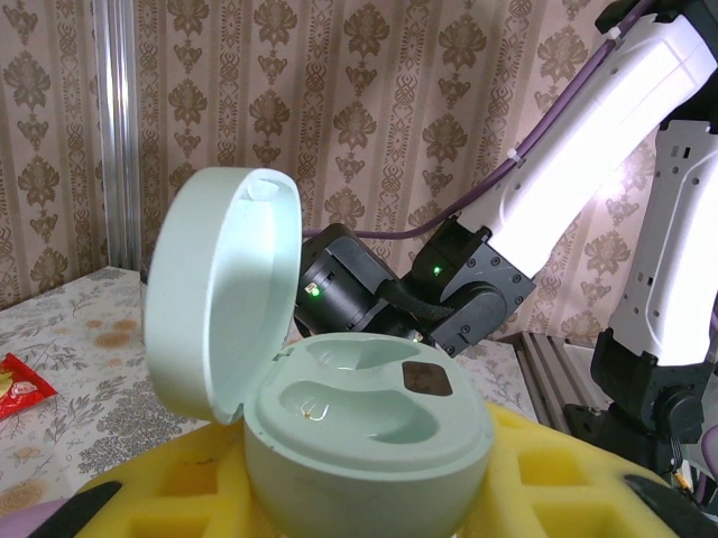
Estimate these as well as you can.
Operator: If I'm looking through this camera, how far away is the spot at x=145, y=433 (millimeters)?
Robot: The depth is 409 mm.
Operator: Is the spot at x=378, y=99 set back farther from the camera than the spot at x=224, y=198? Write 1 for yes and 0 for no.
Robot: 1
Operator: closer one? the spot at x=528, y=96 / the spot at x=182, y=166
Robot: It looks like the spot at x=528, y=96 is nearer.
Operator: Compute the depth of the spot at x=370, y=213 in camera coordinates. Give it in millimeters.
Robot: About 720 mm.
